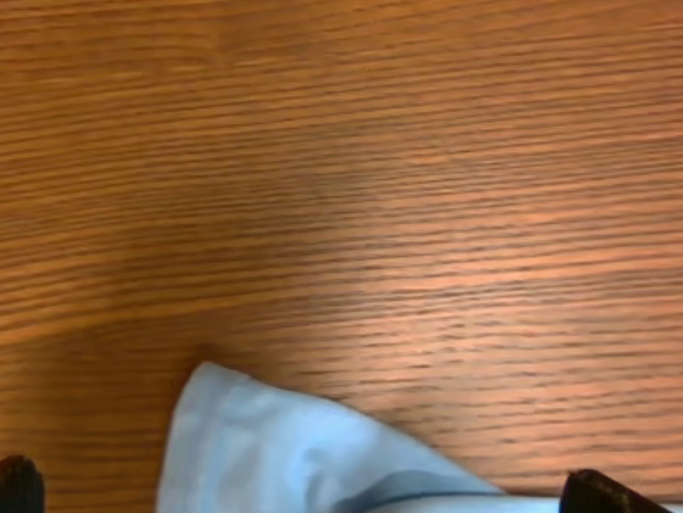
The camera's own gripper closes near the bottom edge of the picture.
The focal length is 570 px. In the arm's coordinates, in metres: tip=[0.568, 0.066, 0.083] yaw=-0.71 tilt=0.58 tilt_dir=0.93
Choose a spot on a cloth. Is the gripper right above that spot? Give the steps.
Cloth: at (316, 512)
Spot straight below the gripper: (312, 430)
Error right in the picture ≈ 0.002 m
Error up in the picture ≈ -0.025 m
Picture right, in the arm's axes = (cos(yaw), sin(yaw)) = (cos(-0.71), sin(-0.71)) = (0.758, -0.652)
Picture up, in the arm's axes = (-sin(yaw), cos(yaw)) = (0.652, 0.758)
Move = error right × picture right + error up × picture up = 0.002 × (0.758, -0.652) + (-0.025) × (0.652, 0.758) = (-0.015, -0.020) m
New position = tip + move = (0.568, 0.066) + (-0.015, -0.020) = (0.553, 0.046) m
Length of the move = √((-0.015)² + (-0.020)²) = 0.025 m
Lined up (within 0.02 m)? 0.025 ≥ 0.02, so no
